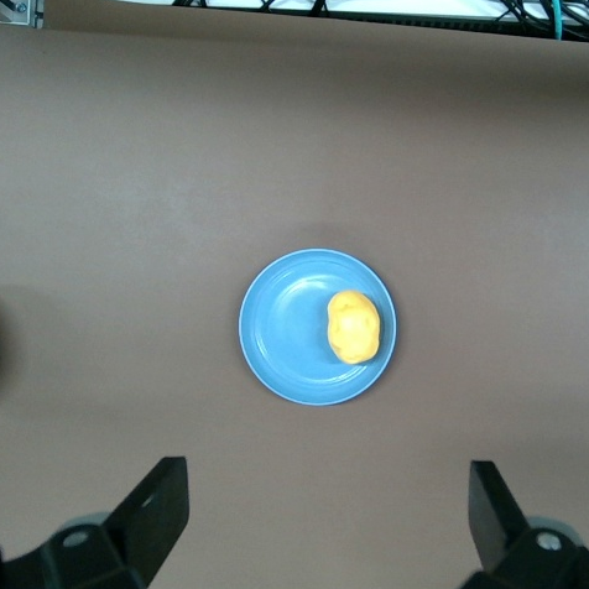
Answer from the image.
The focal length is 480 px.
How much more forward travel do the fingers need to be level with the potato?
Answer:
14.5 inches
